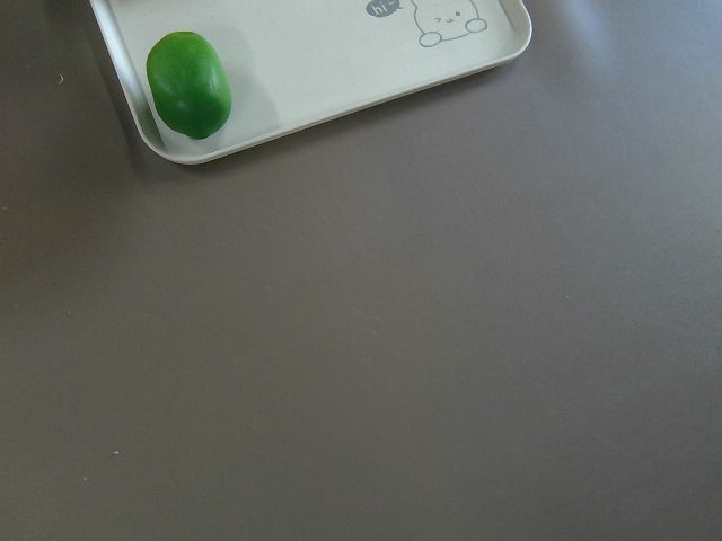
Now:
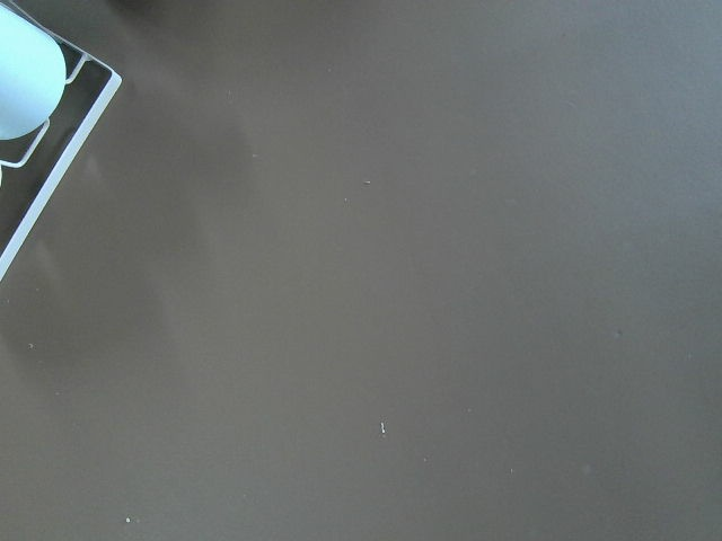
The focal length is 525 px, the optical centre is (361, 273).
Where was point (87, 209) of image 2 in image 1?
out of view
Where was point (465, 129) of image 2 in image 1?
[245, 374]
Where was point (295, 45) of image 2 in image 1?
[26, 286]
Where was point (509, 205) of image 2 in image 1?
[304, 468]
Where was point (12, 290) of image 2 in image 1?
out of view
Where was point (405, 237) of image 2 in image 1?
[167, 525]
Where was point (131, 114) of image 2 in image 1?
out of view
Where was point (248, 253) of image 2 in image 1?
out of view
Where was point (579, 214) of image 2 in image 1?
[393, 471]
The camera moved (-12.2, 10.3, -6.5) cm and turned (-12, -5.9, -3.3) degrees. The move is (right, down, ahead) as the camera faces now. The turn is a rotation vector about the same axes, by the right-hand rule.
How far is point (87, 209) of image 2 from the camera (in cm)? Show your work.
In image 1: out of view, so can't triangulate
Estimated depth ≈ 40.2 cm
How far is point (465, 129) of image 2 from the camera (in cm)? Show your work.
In image 1: (245, 374)
Lens distortion: small
Without the rotation = (245, 374) rotated by (12, 5.9, 3.3) degrees = (300, 257)
Shift in x = 300 - 465 = -165 px
Pixels from centre = 300 - 361 = -61 px
Depth = (focal length × move right - pixels from centre × move ahead) / shift = (525 × (-12.2) - (-61) × (-6.5)) / (-165) = (-6405 - 396.5) / (-165) = -6801.5 / (-165) = 41.2 cm
